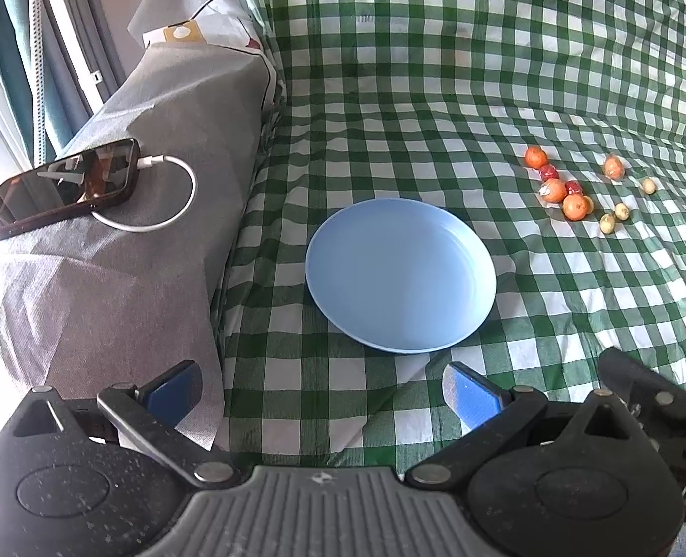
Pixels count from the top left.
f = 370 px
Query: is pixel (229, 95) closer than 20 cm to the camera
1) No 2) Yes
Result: 1
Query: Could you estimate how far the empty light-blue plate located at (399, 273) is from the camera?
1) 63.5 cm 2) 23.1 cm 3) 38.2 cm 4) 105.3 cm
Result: 3
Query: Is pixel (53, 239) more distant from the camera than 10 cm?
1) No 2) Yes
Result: 2
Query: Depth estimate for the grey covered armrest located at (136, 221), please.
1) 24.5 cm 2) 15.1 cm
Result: 1
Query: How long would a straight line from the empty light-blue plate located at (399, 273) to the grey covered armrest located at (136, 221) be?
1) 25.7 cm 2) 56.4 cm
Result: 1
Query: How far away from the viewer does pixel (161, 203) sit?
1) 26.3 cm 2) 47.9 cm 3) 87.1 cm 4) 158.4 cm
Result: 1
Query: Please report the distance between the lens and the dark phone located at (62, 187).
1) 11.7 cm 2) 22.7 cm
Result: 2
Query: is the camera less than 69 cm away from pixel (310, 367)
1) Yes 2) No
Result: 1
